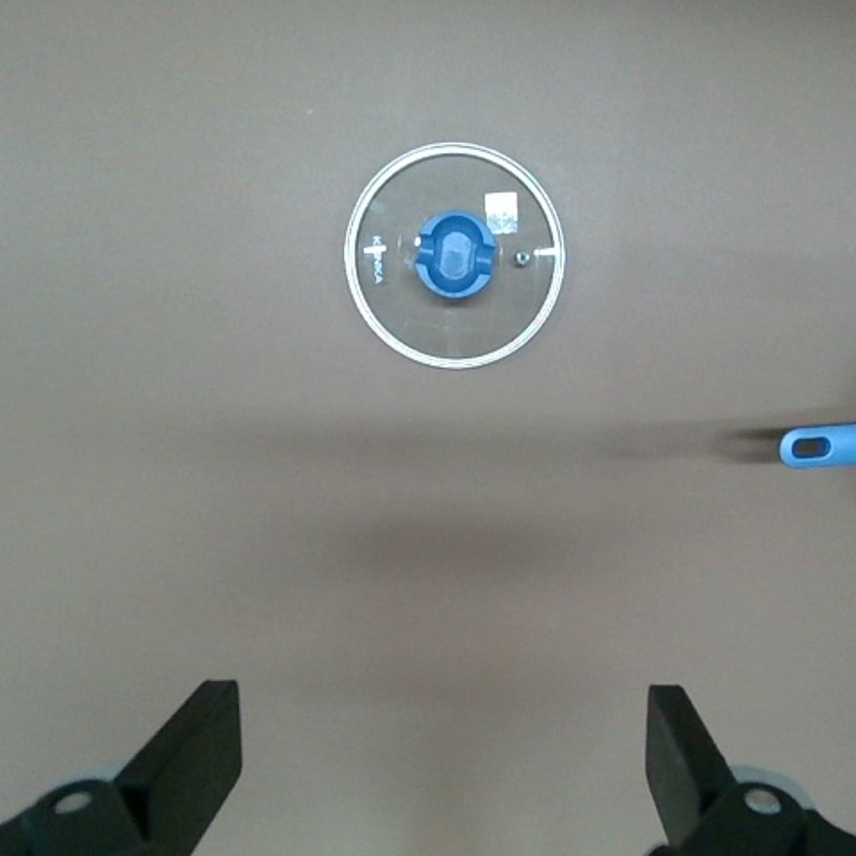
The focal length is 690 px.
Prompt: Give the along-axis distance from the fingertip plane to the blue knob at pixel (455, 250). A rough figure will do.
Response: 35 cm

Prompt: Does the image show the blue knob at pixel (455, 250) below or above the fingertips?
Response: above

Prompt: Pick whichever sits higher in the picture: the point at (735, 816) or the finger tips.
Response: the finger tips

